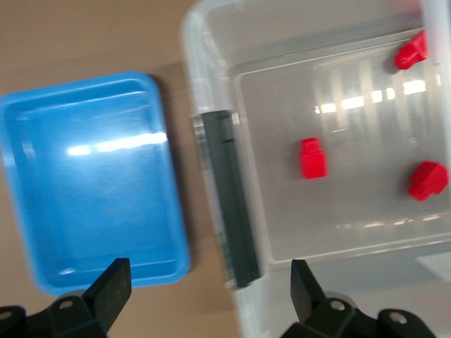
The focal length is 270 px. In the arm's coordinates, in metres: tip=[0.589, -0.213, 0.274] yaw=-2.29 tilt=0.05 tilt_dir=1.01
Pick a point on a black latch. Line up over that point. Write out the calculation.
Black latch: at (230, 205)
Spot straight below the gripper: (222, 225)
Error right in the picture ~ 0.008 m
Error up in the picture ~ 0.020 m
Picture right, in the arm's axes = (cos(yaw), sin(yaw)) = (cos(-2.29), sin(-2.29)) = (-0.659, -0.752)
Picture up, in the arm's axes = (-sin(yaw), cos(yaw)) = (0.752, -0.659)
Move = error right * picture right + error up * picture up = 0.008 * (-0.659, -0.752) + 0.020 * (0.752, -0.659) = (0.010, -0.019) m
Goal = tip + move = (0.589, -0.213) + (0.010, -0.019) = (0.599, -0.232) m
Distance to move = sqrt(0.010**2 + (-0.019)**2) = 0.021 m
Lined up to begin with (within 0.02 m)? 0.021 >= 0.02, so no
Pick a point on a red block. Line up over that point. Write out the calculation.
Red block: at (312, 156)
Spot straight below the gripper: (222, 225)
Error right in the picture ~ 0.119 m
Error up in the picture ~ 0.059 m
Picture right, in the arm's axes = (cos(yaw), sin(yaw)) = (cos(-2.29), sin(-2.29)) = (-0.659, -0.752)
Picture up, in the arm's axes = (-sin(yaw), cos(yaw)) = (0.752, -0.659)
Move = error right * picture right + error up * picture up = 0.119 * (-0.659, -0.752) + 0.059 * (0.752, -0.659) = (-0.034, -0.128) m
Goal = tip + move = (0.589, -0.213) + (-0.034, -0.128) = (0.555, -0.341) m
Distance to move = sqrt((-0.034)**2 + (-0.128)**2) = 0.132 m
Lined up to begin with (within 0.02 m)? 0.132 >= 0.02, so no
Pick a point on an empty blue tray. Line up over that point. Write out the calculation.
Empty blue tray: at (91, 184)
Spot straight below the gripper: (222, 225)
Error right in the picture ~ -0.230 m
Error up in the picture ~ 0.019 m
Picture right, in the arm's axes = (cos(yaw), sin(yaw)) = (cos(-2.29), sin(-2.29)) = (-0.659, -0.752)
Picture up, in the arm's axes = (-sin(yaw), cos(yaw)) = (0.752, -0.659)
Move = error right * picture right + error up * picture up = -0.230 * (-0.659, -0.752) + 0.019 * (0.752, -0.659) = (0.166, 0.160) m
Goal = tip + move = (0.589, -0.213) + (0.166, 0.160) = (0.755, -0.053) m
Distance to move = sqrt(0.166**2 + 0.160**2) = 0.231 m
Lined up to begin with (within 0.02 m)? 0.231 >= 0.02, so no
